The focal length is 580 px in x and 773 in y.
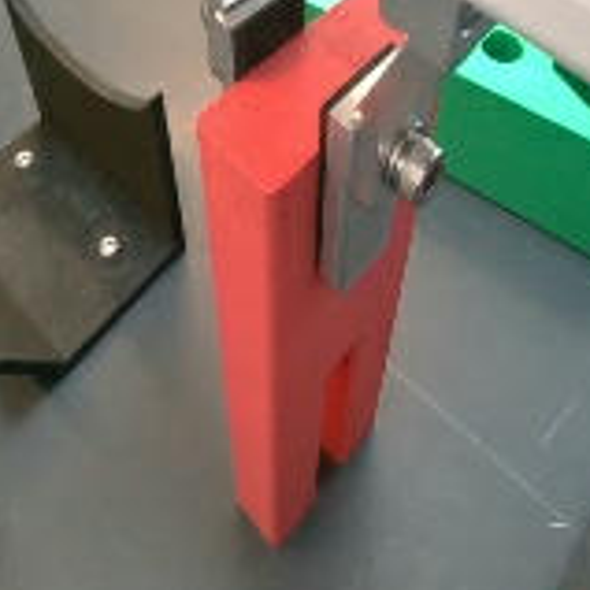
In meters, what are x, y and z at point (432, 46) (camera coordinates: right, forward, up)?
(0.025, 0.105, 0.033)

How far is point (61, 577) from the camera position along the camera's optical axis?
0.23 m

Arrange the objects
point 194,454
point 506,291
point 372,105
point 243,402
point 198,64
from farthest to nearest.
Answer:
point 198,64 → point 506,291 → point 194,454 → point 243,402 → point 372,105

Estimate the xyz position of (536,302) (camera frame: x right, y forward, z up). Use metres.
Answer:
(0.120, 0.291, -0.003)

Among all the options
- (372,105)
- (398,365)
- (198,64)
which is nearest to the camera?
(372,105)

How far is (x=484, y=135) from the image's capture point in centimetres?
30.4

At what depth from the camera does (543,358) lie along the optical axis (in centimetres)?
27.5

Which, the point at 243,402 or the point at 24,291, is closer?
the point at 243,402

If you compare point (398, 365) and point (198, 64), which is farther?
point (198, 64)

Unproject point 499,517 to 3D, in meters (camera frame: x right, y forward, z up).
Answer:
(0.084, 0.239, -0.069)

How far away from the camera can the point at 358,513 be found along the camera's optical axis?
0.24 m

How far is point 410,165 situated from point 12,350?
193mm

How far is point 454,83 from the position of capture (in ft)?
0.98

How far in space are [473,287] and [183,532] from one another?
6.56 inches

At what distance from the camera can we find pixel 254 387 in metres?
0.18

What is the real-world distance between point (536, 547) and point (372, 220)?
0.482 ft

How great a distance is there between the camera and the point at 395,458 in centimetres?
25.1

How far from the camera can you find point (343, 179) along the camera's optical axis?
0.424ft

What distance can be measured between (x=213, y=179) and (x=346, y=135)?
1.38 inches

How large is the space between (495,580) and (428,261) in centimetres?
12.4

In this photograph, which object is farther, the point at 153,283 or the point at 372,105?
the point at 153,283

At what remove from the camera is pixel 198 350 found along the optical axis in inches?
10.88

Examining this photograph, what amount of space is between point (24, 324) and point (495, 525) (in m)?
0.22
